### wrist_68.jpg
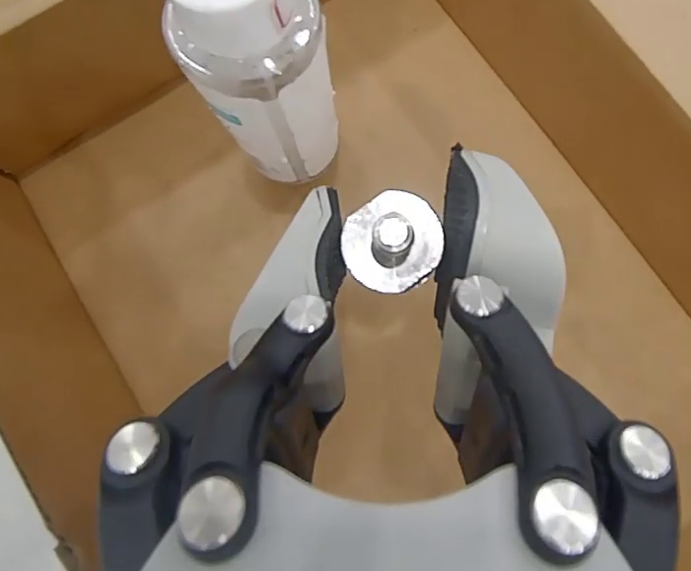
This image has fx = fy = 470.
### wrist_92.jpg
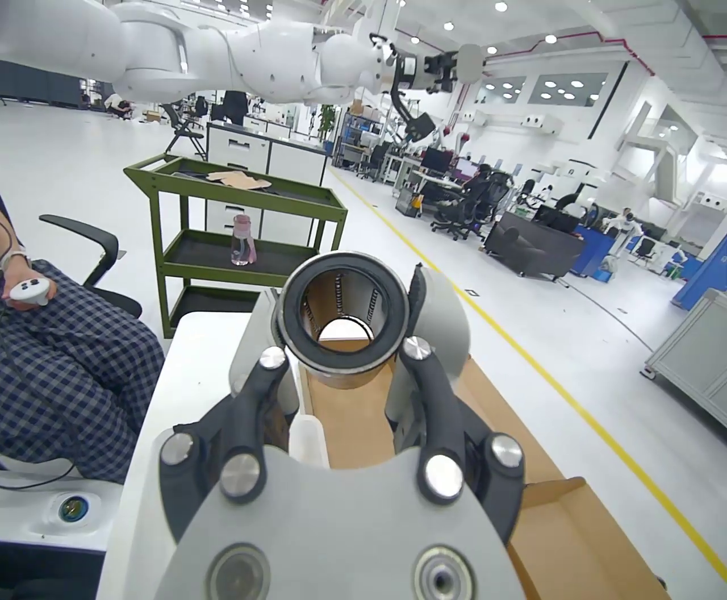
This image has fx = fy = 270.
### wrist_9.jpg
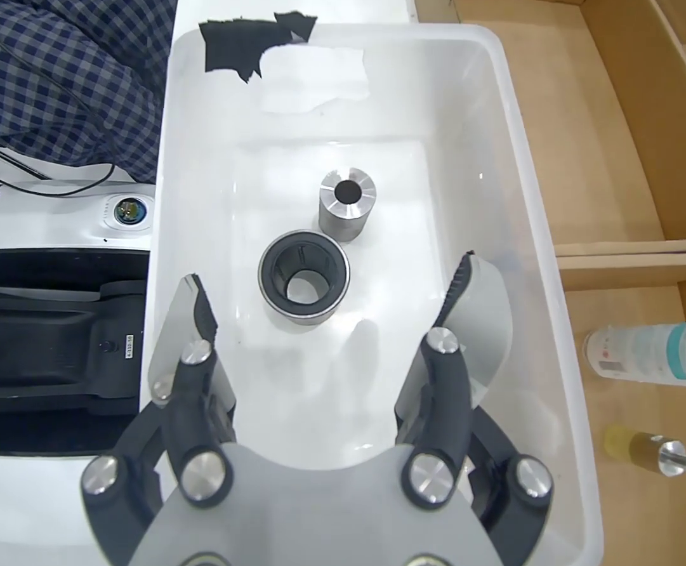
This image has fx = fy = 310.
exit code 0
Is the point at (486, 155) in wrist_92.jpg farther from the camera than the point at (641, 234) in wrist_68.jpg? yes
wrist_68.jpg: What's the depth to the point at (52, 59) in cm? 16.4 cm
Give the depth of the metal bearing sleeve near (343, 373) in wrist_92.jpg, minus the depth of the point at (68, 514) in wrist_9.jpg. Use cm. -30.1 cm
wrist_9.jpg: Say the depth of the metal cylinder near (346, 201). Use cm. 19.7 cm
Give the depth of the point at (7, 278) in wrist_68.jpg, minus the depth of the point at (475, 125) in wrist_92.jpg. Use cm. -515.0 cm
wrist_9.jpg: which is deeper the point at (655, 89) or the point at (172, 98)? the point at (655, 89)
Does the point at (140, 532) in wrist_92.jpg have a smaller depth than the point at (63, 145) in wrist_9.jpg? yes
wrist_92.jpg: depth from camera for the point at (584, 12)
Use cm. 267.8 cm
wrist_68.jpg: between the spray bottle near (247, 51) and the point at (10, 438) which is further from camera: the point at (10, 438)
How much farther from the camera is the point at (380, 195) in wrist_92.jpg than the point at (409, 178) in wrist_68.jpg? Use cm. 463.9 cm
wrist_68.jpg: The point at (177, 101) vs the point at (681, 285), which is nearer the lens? the point at (681, 285)
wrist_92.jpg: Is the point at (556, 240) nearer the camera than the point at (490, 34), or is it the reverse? the point at (556, 240)
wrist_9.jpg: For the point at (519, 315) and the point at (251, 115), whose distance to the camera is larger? the point at (251, 115)
